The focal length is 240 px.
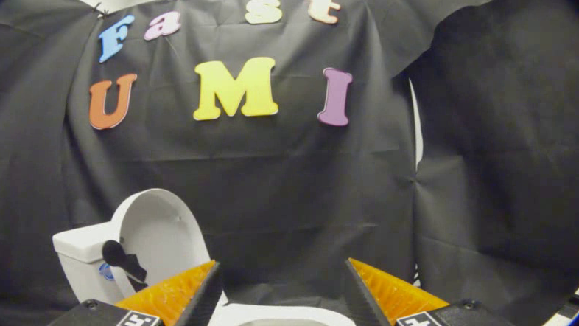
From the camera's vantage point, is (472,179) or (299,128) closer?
(472,179)

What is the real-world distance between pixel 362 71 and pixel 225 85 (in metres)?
0.692

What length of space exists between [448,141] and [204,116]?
107.6cm

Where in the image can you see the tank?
(81,256)

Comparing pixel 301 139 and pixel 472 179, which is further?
pixel 301 139

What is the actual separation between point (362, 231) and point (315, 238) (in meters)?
0.249

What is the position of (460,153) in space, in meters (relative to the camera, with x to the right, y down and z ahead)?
(0.626, -0.046, 0.707)

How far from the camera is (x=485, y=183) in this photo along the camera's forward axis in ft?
1.893

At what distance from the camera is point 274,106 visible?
1.092 m

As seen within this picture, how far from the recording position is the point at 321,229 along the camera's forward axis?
3.820 ft

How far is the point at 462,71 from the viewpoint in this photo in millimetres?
594

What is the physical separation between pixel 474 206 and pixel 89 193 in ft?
6.123

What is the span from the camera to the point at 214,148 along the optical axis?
1.093 meters

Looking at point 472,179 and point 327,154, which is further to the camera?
point 327,154

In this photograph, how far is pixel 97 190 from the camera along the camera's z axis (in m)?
1.021

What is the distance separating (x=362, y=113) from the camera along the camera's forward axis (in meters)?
1.118

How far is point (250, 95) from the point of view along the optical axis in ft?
3.538

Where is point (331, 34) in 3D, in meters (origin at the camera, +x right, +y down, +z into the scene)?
(0.230, -0.803, 1.095)
